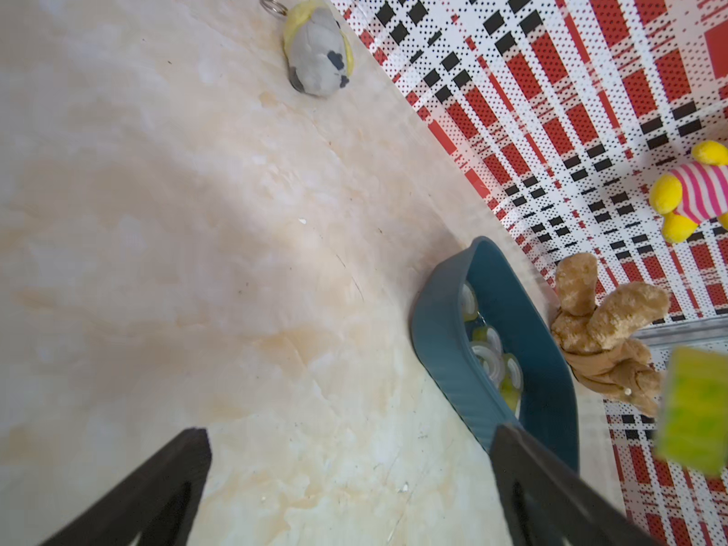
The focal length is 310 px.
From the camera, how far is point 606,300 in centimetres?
52.5

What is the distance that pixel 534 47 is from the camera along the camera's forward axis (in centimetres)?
43.6

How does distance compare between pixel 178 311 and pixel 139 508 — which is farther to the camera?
pixel 178 311

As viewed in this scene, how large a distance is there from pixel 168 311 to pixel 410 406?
0.705 ft

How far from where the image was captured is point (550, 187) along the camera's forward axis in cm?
59.2

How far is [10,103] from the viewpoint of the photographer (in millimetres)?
144

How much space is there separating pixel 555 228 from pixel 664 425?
61.0 centimetres

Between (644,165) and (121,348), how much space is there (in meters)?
0.719

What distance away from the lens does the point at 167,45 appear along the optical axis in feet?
0.703

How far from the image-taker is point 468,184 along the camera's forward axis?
0.548 meters

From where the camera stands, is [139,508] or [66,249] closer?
[139,508]

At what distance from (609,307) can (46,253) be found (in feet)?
2.184

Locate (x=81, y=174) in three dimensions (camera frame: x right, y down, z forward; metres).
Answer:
(-0.153, -0.050, 0.157)

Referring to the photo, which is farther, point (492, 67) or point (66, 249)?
point (492, 67)

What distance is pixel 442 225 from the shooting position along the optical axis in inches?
17.14

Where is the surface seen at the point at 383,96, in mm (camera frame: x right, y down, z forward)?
(26, -231, 428)

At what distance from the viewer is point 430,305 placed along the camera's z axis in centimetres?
30.0
